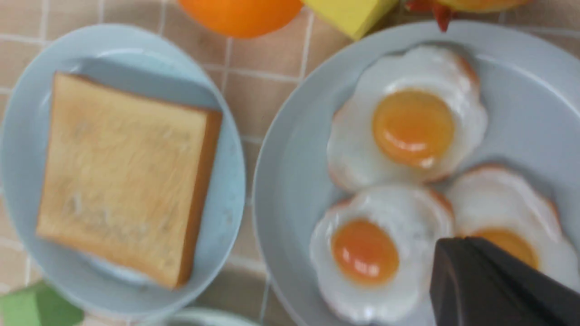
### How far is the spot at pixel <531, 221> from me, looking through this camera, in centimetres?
~19.5 cm

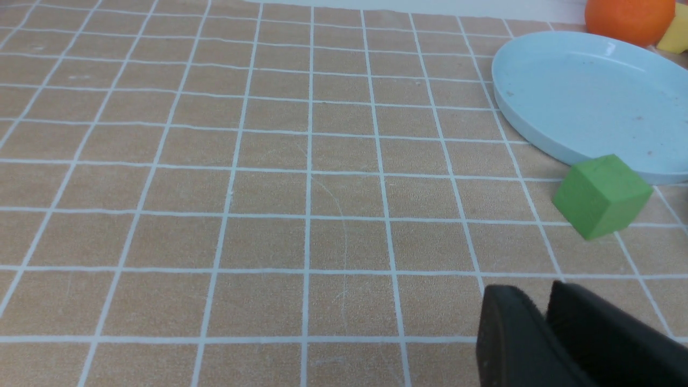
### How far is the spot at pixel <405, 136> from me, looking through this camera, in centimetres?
~34.0 cm

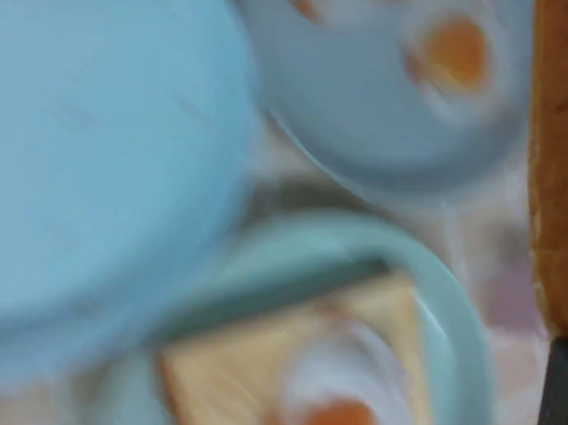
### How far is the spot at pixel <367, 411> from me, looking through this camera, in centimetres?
~30.8 cm

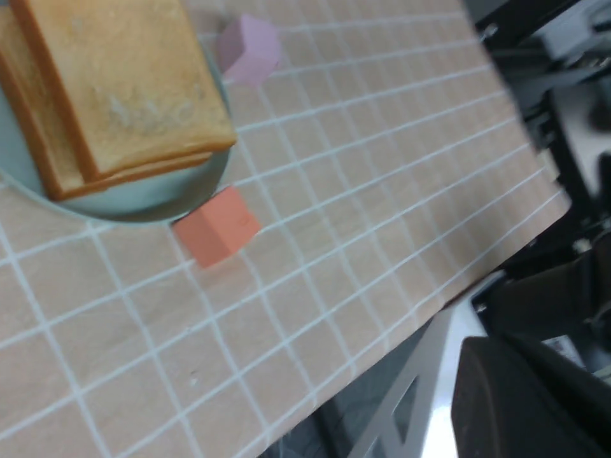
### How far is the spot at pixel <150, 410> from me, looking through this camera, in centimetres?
~31.4 cm

